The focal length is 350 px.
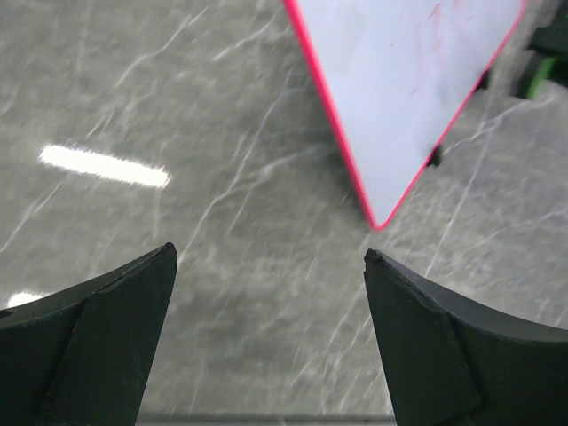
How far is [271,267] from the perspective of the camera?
1.253 ft

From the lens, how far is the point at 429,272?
0.461 m

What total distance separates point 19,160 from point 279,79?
0.877 feet

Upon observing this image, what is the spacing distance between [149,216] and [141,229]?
1.5 centimetres

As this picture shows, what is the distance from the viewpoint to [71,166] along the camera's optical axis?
0.317 metres

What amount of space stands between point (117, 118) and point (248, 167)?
0.136 meters

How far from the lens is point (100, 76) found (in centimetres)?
32.8

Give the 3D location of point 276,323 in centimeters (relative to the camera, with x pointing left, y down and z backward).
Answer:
(0.7, 11.9, -38.2)

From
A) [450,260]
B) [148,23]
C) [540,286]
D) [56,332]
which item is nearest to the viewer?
[56,332]

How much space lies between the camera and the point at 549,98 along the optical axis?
1.851ft

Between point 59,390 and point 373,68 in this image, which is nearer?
point 59,390

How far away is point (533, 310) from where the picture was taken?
532 millimetres

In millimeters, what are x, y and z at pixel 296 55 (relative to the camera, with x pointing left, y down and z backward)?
(-16, -186, -402)

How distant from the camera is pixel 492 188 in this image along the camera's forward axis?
50.9 centimetres

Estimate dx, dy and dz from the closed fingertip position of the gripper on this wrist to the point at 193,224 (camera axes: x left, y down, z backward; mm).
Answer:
(85, -9, -205)

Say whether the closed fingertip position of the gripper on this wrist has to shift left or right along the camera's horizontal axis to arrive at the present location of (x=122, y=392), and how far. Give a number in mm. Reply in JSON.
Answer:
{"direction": "left", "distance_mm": 42}

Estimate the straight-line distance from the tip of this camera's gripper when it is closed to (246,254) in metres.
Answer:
0.227

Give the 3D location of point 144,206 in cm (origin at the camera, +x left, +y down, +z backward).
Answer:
(13.5, -0.9, -33.8)

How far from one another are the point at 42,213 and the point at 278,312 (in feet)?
0.816

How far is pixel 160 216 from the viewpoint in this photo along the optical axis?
34.3cm

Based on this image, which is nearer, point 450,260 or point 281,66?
point 281,66

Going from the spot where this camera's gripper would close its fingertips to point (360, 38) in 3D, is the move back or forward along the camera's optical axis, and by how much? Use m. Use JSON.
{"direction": "forward", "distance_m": 0.103}

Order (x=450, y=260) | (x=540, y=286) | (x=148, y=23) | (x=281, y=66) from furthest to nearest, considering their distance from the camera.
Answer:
(x=540, y=286)
(x=450, y=260)
(x=281, y=66)
(x=148, y=23)

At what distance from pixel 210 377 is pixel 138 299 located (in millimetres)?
281

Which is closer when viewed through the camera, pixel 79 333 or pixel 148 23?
pixel 79 333

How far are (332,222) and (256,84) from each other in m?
0.178

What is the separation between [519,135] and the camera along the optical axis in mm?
535
